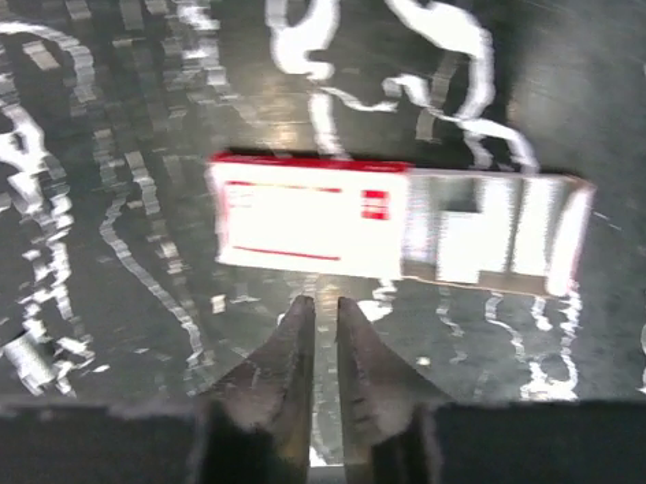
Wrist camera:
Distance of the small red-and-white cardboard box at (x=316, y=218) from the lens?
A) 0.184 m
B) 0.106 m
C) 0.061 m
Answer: A
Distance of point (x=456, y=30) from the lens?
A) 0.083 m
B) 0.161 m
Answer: B
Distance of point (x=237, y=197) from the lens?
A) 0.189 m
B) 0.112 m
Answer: A
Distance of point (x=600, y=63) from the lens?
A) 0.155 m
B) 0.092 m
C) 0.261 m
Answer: A
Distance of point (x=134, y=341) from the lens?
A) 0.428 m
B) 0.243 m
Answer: B
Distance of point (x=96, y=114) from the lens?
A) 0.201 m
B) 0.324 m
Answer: A
